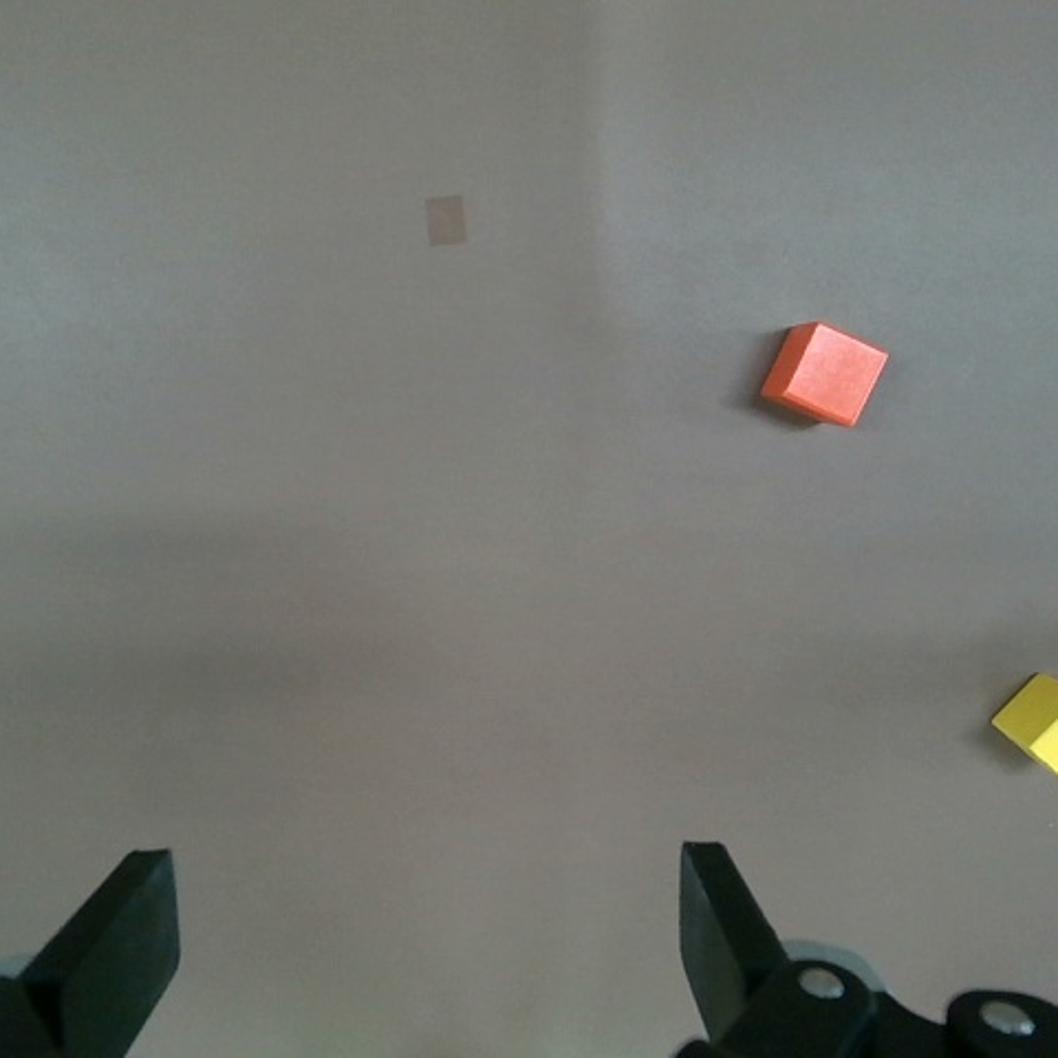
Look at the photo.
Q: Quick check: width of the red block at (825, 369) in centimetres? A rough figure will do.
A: approximately 6 cm
